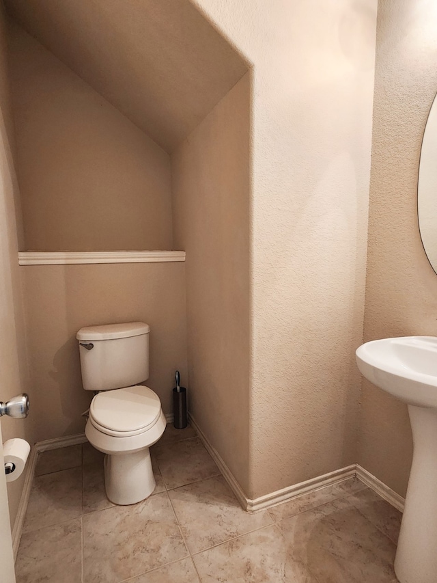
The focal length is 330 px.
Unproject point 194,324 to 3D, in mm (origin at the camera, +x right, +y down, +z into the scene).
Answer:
(-147, 209, 2076)

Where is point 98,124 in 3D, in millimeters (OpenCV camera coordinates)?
(-789, -1097, 2186)

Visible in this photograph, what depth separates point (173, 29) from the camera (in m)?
1.27

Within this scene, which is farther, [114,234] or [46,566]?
[114,234]

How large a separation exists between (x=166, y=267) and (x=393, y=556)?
1771mm

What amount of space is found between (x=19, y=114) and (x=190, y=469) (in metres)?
2.29

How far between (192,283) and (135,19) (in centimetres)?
128

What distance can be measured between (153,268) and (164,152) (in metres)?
0.87

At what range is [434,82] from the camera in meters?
1.26

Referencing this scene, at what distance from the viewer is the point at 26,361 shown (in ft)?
5.99

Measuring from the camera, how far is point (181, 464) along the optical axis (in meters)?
1.82

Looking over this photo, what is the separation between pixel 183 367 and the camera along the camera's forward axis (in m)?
2.29

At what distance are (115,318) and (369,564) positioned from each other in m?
1.68

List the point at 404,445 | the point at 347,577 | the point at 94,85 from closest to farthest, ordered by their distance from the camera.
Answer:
the point at 347,577
the point at 404,445
the point at 94,85

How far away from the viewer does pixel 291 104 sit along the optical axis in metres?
1.32

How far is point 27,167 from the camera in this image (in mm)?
2057

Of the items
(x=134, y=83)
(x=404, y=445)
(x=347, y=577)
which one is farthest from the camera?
(x=134, y=83)

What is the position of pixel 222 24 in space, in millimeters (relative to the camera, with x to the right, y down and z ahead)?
(13, -943, 1173)

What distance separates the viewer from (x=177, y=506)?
152 cm

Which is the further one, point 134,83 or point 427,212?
point 134,83

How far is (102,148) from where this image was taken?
7.25 ft

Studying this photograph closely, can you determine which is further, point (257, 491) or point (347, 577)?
point (257, 491)

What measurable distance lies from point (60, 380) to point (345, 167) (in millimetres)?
1919
